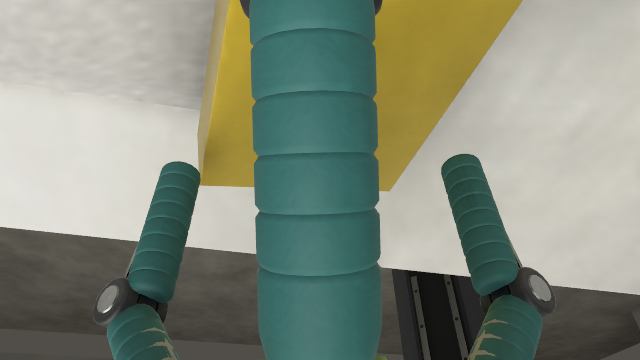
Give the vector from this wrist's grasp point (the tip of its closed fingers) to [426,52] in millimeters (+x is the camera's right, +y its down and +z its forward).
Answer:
(36, -20, 11)

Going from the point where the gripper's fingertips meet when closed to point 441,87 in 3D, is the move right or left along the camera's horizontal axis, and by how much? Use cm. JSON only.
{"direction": "right", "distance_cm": 4.6}

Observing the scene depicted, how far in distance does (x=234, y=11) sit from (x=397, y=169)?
0.342ft

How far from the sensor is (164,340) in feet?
0.356

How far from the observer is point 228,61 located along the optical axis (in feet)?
0.424

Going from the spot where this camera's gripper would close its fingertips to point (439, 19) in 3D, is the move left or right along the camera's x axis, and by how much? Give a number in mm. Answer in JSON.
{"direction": "right", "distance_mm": 38}

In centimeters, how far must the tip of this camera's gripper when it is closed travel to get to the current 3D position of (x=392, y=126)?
4.8

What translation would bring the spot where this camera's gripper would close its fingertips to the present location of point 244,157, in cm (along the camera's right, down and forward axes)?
(-2.9, 1.5, 3.4)

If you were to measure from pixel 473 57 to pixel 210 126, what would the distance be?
96 millimetres

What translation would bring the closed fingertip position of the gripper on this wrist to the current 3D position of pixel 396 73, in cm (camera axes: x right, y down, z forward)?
(2.7, -1.4, 1.6)

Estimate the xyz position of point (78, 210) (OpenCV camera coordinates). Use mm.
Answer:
(-164, 21, 286)

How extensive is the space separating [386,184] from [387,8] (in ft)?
0.301

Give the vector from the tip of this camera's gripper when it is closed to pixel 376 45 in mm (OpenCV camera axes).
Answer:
(19, -20, 5)

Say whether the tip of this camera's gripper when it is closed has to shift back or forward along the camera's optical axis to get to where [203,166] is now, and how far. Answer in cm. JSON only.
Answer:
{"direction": "forward", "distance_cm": 3.4}

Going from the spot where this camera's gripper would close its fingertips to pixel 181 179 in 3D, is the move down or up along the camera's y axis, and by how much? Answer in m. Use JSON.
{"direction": "down", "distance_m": 0.023}

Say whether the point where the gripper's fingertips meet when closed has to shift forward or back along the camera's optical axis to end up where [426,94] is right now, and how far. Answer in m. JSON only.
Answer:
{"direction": "forward", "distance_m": 0.027}

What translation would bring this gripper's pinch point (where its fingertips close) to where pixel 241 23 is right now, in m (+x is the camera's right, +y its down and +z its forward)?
(-0.022, -0.021, -0.011)

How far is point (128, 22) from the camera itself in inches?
5.82

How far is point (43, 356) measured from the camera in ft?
10.047

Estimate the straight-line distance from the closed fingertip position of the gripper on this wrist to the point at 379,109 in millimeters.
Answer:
37
